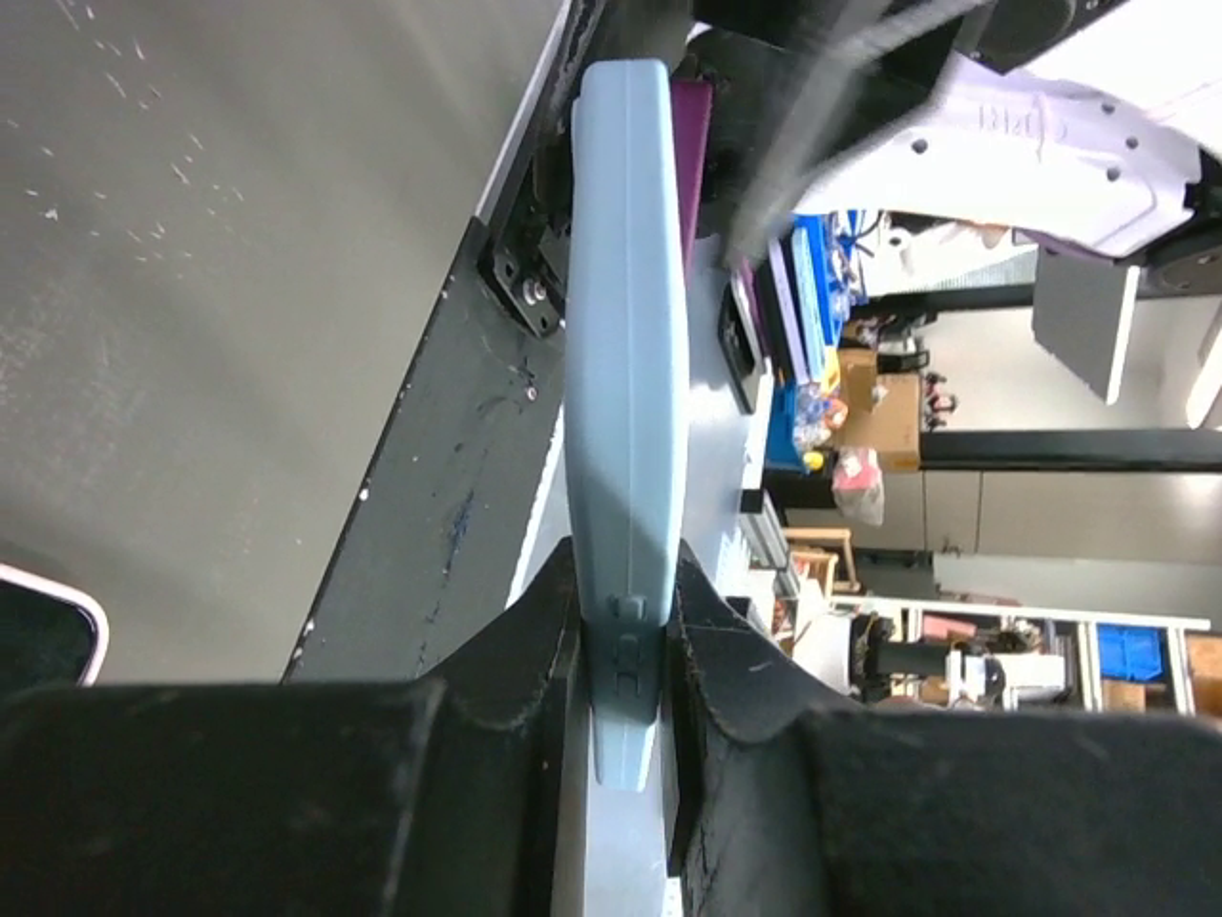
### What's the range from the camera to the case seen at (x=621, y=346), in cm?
approx. 7.1 cm

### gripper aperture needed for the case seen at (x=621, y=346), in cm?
approx. 1.2 cm

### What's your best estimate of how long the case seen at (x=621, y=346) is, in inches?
approx. 4.3 in

